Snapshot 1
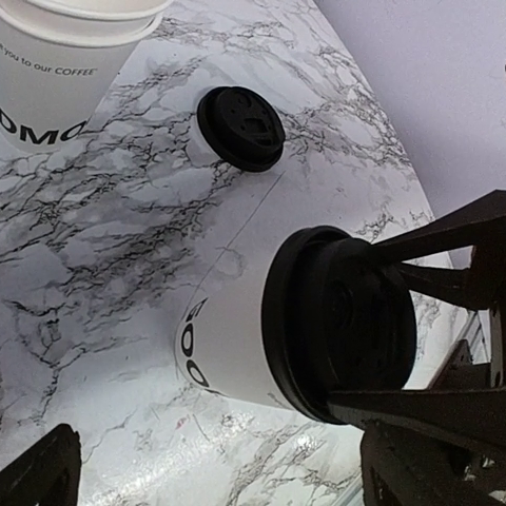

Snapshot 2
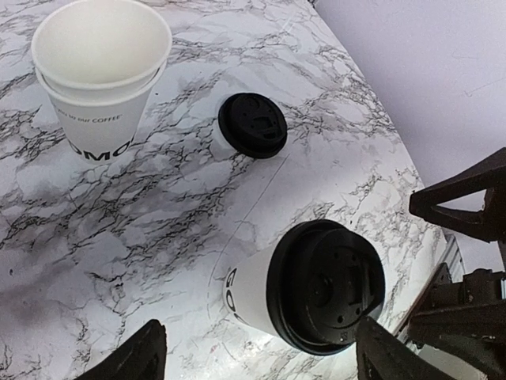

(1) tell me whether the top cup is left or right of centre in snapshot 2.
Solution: Left
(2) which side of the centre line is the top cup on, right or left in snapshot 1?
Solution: Left
